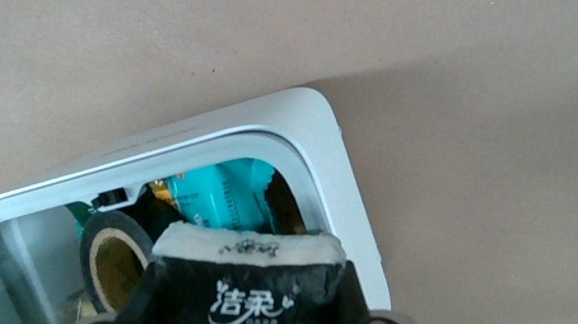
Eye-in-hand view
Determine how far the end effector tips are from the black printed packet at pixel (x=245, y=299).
It's 3.6 cm.
